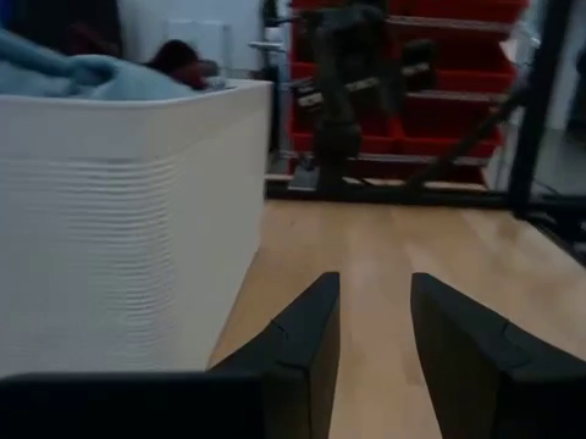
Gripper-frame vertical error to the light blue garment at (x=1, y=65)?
It's 0.065 meters up.

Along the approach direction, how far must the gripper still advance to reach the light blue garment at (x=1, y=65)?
Looks like 0.150 meters.

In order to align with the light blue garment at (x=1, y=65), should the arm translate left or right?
Going by the photo, left.

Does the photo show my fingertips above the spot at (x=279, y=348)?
Yes.

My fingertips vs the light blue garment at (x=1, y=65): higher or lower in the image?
The fingertips are lower in the image.

